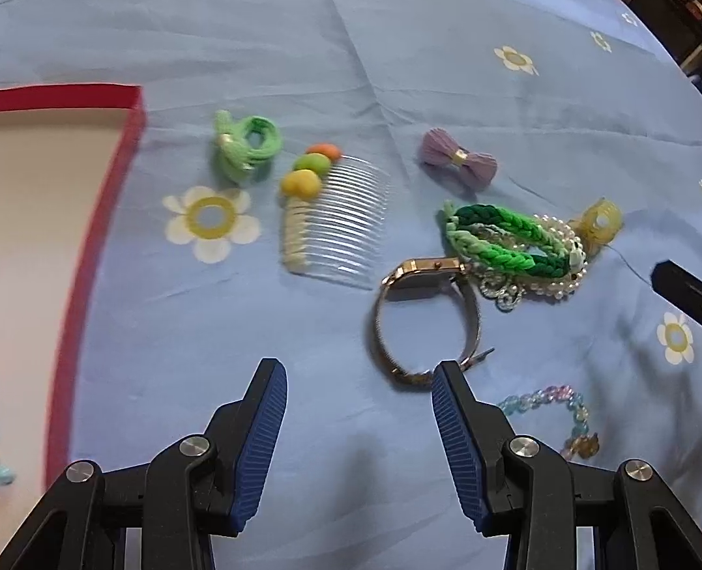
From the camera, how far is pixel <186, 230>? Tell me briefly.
It's roughly 184 mm from the lens.
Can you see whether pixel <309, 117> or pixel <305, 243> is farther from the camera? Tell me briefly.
My answer is pixel <309, 117>.
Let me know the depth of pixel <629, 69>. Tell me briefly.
That's 456 mm.
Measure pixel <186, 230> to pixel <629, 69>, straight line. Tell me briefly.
I'd say 667 mm.
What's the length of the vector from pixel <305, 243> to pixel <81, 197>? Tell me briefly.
125 mm
